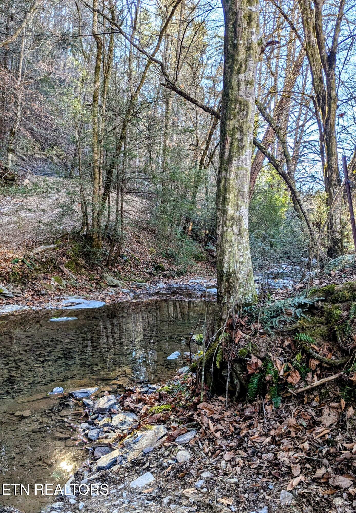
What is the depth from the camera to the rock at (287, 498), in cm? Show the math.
Edges: (284, 490), (284, 505)
True span across the view ≈ 9.8 cm
Span in pixels = 505 − 490 = 15 px
Focal length ≈ 300 px
Distance from the camera = focal length × true span ÷ span in pixels = 300 × 9.8 ÷ 15 = 196.0 cm
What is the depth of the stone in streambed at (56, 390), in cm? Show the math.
Edges: (48, 393), (63, 391)
True span across the view ≈ 23.8 cm
Span in pixels = √((63 − 48)² + (393 − 391)²) = 15 px
Distance from the camera = focal length × true span ÷ span in pixels = 300 × 23.8 ÷ 15 = 476.0 cm
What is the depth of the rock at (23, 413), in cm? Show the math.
Edges: (13, 415), (31, 413)
True span across the view ≈ 23.0 cm
Span in pixels = √((31 − 13)² + (415 − 413)²) = 18 px
Distance from the camera = focal length × true span ÷ span in pixels = 300 × 23.0 ÷ 18 = 383.3 cm
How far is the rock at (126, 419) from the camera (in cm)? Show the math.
Edges: (112, 423), (136, 416)
True span across the view ≈ 31.7 cm
Span in pixels = √((136 − 112)² + (423 − 416)²) = 25 px
Distance from the camera = focal length × true span ÷ span in pixels = 300 × 31.7 ÷ 25 = 380.4 cm
